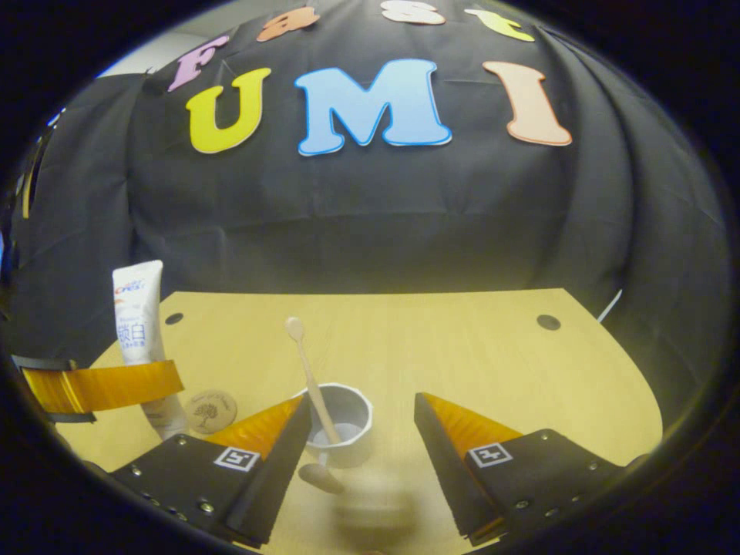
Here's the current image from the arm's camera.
Prompt: Tell me the distance from the viewpoint to the coaster near <211, 412>. I need it in cm. A rough figure will do.
Response: 25

Prompt: If I'm looking through this camera, how far away is the cup near <344, 429> (cm)? A rough figure will do.
Response: 24

Prompt: i need the depth for the spot at pixel <480, 116>
I need it in cm. A rough figure will do.
Response: 41

Prompt: Give me the direct distance from the spot at pixel <462, 438> to the cup near <344, 429>. I need it in cm. A rough figure will do.
Response: 21

Prompt: Using depth, how far is the spot at pixel <199, 396> from the coaster near <211, 412> (cm)? A rough figure will do.
Response: 5

Prompt: How far is the spot at pixel <465, 344> from the spot at pixel <494, 130> (cm)? A rough figure will do.
Response: 53

